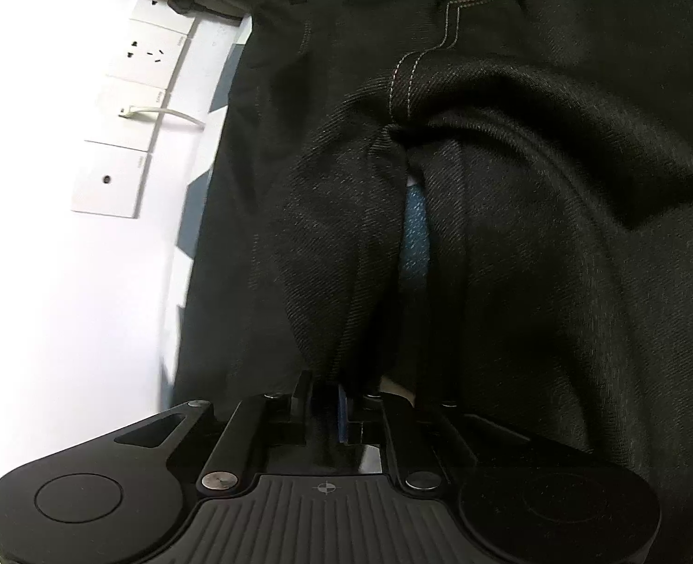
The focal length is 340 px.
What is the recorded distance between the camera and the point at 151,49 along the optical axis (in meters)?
0.303

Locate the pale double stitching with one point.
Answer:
(450,20)

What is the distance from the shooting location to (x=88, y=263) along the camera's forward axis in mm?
331

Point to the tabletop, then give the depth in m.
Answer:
[61,298], 0.312 m

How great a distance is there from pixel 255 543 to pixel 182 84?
1.511 ft

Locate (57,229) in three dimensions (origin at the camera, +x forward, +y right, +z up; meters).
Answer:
(0.293, -0.329, 0.066)

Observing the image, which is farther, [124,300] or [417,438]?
[124,300]

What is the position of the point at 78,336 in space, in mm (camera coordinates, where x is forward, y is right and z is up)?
(335, -334, -66)

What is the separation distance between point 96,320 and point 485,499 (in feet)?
1.486

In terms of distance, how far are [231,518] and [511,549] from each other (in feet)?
0.148

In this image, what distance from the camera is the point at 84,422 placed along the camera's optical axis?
0.353m

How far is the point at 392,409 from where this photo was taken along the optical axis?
85 mm

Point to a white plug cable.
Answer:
(163, 113)

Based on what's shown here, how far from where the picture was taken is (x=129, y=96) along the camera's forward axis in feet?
1.012

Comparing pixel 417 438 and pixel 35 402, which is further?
pixel 35 402

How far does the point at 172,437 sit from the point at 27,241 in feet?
1.276

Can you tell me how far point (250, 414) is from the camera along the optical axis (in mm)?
80

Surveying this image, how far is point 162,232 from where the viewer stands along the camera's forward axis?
1.278 feet

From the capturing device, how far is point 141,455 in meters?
0.056

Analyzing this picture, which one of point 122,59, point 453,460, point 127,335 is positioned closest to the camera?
point 453,460

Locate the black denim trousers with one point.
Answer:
(501,275)
